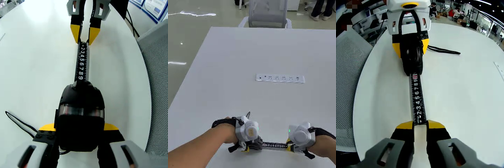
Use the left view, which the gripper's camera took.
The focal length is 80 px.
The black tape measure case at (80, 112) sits 6.5 cm from the camera.
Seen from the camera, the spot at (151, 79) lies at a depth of 19.2 cm.
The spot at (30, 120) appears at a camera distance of 12.2 cm.
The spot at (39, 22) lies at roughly 21.8 cm from the camera.
